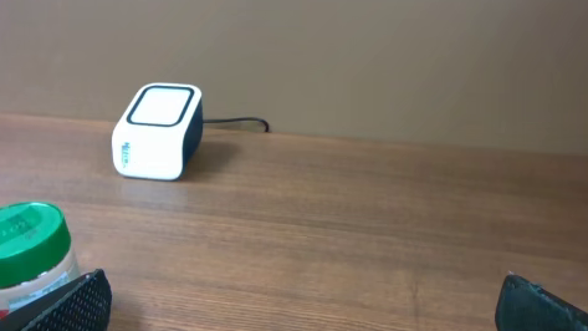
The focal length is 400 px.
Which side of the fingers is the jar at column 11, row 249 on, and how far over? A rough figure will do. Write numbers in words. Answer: nineteen centimetres left
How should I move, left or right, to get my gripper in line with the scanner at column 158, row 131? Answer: left
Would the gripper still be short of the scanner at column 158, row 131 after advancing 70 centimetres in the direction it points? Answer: no
